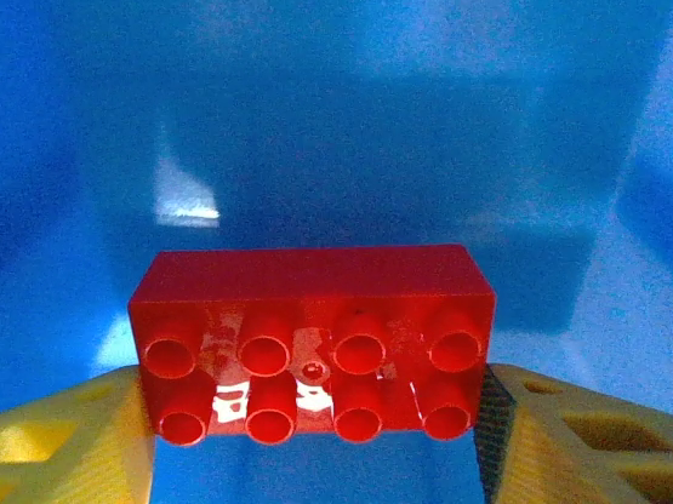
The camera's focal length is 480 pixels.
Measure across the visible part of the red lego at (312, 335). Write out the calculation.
Physical size ≈ 3.5 cm
Opposite edges: (310, 250), (315, 431)
Apparent size = √((315 - 310)² + (431 - 250)²) = 181 px
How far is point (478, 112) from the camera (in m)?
0.10
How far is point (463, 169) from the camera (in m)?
0.11
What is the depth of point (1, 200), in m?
0.09
